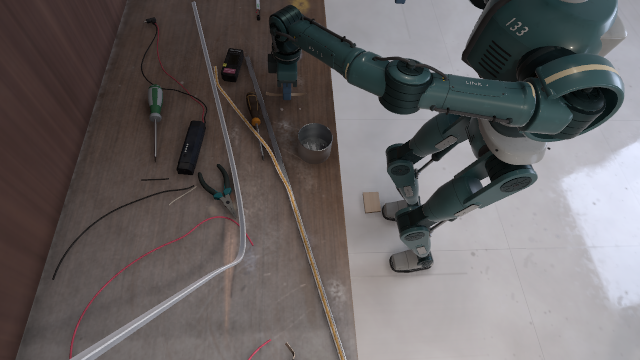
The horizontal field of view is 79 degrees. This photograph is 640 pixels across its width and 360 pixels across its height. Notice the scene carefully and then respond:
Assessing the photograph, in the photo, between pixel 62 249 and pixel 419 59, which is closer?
pixel 62 249

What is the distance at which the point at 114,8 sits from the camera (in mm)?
1088

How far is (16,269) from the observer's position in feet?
2.235

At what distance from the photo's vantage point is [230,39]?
1.121 metres

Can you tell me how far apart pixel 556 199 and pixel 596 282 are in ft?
1.451

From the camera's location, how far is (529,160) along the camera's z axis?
3.425 feet

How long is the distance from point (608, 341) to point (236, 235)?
1782mm

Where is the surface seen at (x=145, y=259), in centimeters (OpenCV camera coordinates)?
(-35.0, 15.9, 78.0)

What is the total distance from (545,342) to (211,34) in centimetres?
179.2

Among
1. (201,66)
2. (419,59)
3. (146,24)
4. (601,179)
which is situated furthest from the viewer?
(419,59)

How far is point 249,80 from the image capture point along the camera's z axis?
104.6cm

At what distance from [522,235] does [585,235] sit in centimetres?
33.1

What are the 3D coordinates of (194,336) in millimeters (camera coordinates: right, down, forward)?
(-230, 287, 715)

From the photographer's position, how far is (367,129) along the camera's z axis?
220.1 cm

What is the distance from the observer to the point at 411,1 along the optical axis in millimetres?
2832

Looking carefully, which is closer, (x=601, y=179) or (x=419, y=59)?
(x=601, y=179)

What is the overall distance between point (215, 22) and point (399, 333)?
1.385 metres

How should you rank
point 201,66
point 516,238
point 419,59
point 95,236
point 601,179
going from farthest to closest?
point 419,59 → point 601,179 → point 516,238 → point 201,66 → point 95,236

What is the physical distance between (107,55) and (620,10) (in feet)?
11.714

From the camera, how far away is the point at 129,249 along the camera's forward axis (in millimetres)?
788

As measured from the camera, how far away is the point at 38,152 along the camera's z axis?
74.5 centimetres

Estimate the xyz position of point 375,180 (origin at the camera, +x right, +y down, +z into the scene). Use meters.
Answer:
(0.290, 0.003, 2.033)
